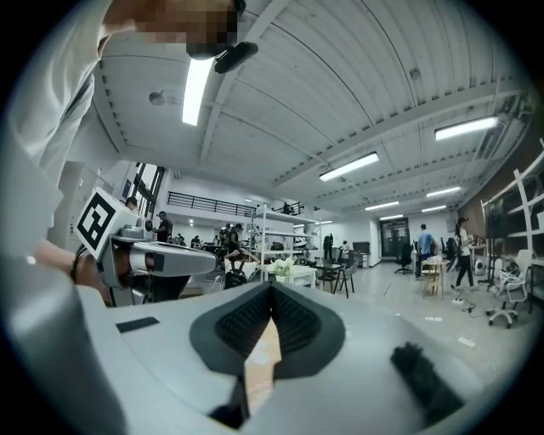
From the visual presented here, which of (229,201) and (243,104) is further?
(229,201)

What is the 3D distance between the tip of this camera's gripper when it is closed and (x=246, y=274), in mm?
1987

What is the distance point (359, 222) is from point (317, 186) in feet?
9.72

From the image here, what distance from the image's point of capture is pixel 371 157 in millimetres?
1681

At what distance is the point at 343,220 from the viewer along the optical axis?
544.0 cm

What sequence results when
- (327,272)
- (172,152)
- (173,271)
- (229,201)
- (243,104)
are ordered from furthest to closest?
(229,201) > (327,272) > (172,152) > (243,104) > (173,271)

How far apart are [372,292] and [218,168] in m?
4.69

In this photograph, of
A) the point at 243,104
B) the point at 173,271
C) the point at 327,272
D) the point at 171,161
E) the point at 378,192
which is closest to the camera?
the point at 173,271

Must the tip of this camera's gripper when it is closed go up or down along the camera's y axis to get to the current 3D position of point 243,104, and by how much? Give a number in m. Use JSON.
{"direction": "up", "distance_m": 1.600}

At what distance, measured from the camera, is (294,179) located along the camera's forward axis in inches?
130.42

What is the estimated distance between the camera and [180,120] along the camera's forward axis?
140.0 centimetres

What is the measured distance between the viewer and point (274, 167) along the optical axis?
113.11 inches

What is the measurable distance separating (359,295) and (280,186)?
11.127ft

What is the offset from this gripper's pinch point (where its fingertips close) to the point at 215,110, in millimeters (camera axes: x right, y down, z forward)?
(-747, -1414, 1124)

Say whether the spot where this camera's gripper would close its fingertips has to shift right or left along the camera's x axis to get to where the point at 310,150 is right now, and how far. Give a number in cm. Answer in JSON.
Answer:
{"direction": "right", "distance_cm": 68.7}

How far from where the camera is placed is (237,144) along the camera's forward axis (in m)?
2.13

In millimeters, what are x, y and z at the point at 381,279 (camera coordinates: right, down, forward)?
(3212, 1856, 3002)

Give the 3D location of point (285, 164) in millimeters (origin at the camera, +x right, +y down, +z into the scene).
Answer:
(217, -1233, 2738)

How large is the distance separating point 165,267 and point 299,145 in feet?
8.15

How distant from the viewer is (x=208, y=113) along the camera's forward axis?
138.0 cm

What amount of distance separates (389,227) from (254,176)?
20.207 ft

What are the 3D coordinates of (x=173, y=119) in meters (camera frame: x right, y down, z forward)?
(-1.576, -1.547, 1.357)

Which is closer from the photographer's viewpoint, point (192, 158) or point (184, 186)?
point (192, 158)

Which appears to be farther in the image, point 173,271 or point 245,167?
point 245,167

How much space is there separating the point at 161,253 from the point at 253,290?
10.3cm

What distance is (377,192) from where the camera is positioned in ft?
11.78

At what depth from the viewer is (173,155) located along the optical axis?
7.001 feet
